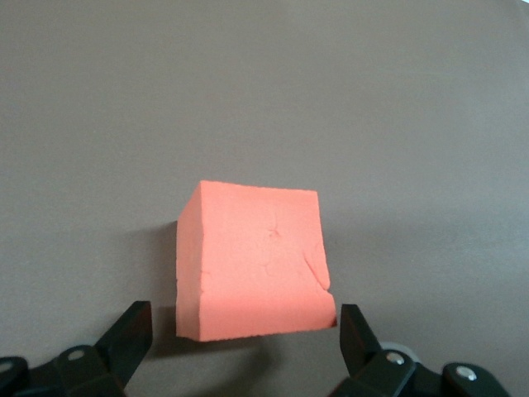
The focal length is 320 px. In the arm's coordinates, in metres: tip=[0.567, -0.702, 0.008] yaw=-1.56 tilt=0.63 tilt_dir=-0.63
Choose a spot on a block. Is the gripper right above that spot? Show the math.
Block: pixel (252, 272)
Where the gripper would land: (247, 323)
Error right in the picture: about -0.016 m
Error up in the picture: about 0.016 m
Picture right, in the arm's axes = (cos(yaw), sin(yaw)) = (cos(-1.56), sin(-1.56)) = (0.011, -1.000)
Picture up, in the arm's axes = (-sin(yaw), cos(yaw)) = (1.000, 0.011)
Move = error right * picture right + error up * picture up = -0.016 * (0.011, -1.000) + 0.016 * (1.000, 0.011) = (0.016, 0.016) m
Target = tip + move = (0.567, -0.702) + (0.016, 0.016) = (0.583, -0.686) m
Length of the move = sqrt(0.016^2 + 0.016^2) = 0.023 m
Lined up (within 0.02 m)? 0.023 >= 0.02, so no
